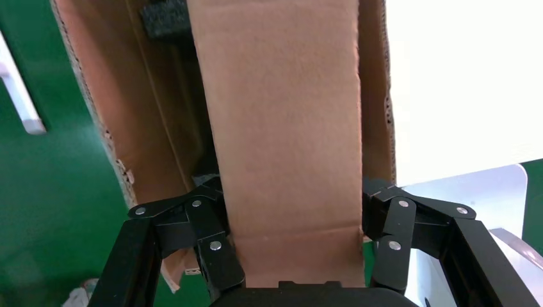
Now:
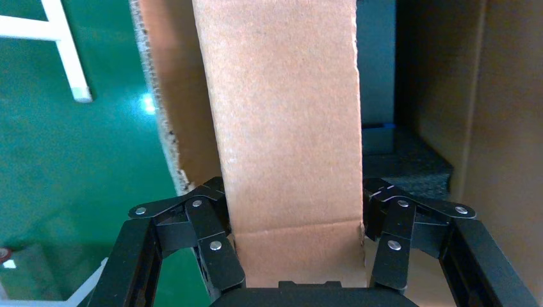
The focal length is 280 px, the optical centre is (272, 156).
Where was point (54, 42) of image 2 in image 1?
[1, 77]
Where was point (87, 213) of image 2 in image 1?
[50, 246]
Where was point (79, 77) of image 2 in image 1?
[29, 109]
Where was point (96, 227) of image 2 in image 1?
[61, 260]
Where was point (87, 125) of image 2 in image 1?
[42, 156]
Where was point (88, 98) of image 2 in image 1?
[41, 129]
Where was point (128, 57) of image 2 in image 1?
[78, 86]
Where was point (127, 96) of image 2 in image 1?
[81, 124]
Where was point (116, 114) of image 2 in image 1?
[72, 142]
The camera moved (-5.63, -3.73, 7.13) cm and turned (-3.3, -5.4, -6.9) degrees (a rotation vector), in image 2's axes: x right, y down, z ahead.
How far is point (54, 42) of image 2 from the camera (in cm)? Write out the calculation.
Same point in image 1: (1, 77)
Lens distortion: small
Corrected for the turn = (1, 77) rotated by (3.3, 5.4, 6.9) degrees = (54, 38)
Parallax in y = 38 - 42 = -4 px, too small to triangulate
Estimated depth ~ 77.4 cm
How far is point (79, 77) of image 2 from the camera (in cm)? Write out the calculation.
Same point in image 1: (29, 109)
Lens distortion: small
Corrected for the turn = (29, 109) rotated by (3.3, 5.4, 6.9) degrees = (77, 70)
Parallax in y = 70 - 77 = -7 px, too small to triangulate
Estimated depth ~ 81.3 cm
